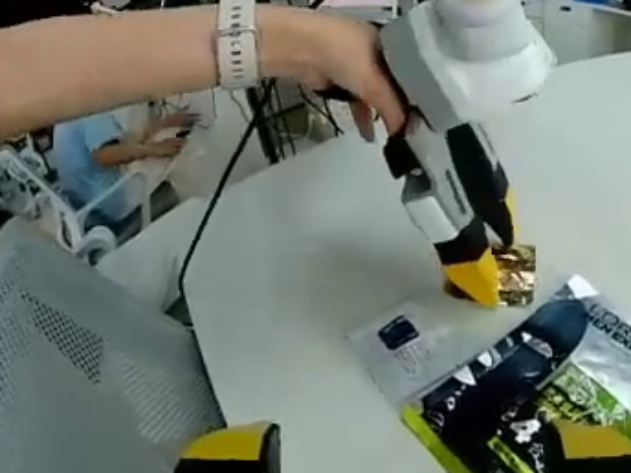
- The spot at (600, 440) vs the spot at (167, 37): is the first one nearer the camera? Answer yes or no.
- yes
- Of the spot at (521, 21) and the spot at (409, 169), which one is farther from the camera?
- the spot at (409, 169)
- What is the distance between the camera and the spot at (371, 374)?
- 22.6 cm
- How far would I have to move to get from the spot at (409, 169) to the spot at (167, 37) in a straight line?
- 16.2 cm
